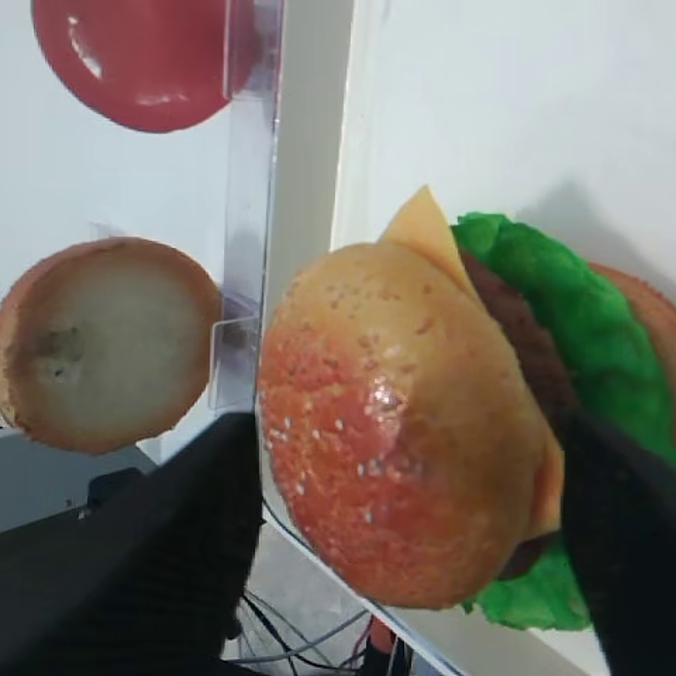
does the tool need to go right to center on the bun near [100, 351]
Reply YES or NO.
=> NO.
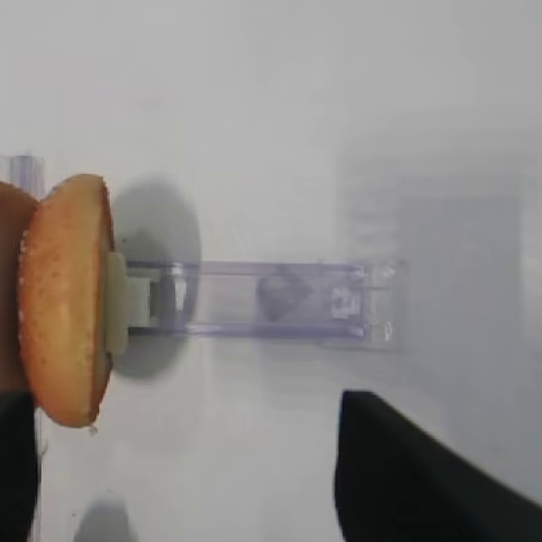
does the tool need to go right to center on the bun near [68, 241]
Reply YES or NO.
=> NO.
